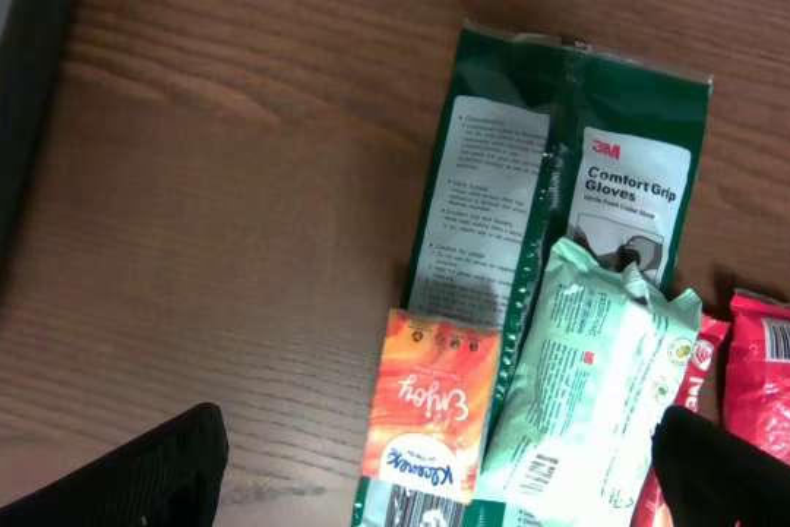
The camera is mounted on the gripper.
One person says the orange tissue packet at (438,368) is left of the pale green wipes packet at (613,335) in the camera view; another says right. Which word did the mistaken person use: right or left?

Right

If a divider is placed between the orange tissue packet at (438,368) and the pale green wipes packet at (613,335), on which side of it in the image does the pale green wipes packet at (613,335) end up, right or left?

Right

